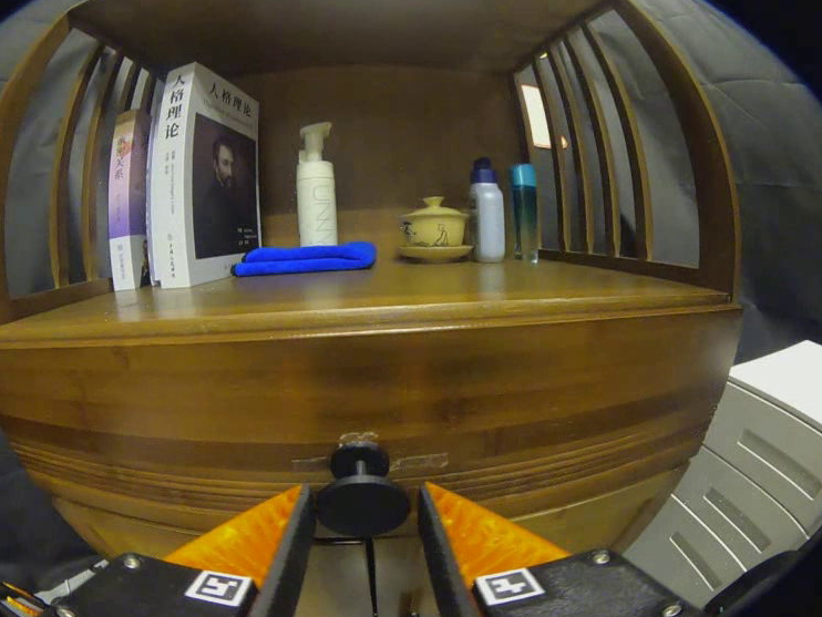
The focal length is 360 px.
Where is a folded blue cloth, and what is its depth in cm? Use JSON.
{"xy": [306, 258], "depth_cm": 34.7}
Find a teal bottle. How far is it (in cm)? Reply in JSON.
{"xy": [524, 211], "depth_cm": 38.4}
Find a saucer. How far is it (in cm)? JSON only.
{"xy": [435, 255], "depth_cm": 36.9}
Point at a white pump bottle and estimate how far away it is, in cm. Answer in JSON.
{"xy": [316, 188], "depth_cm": 36.1}
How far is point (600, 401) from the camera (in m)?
0.166
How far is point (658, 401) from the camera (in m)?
0.168
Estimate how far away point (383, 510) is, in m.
0.126
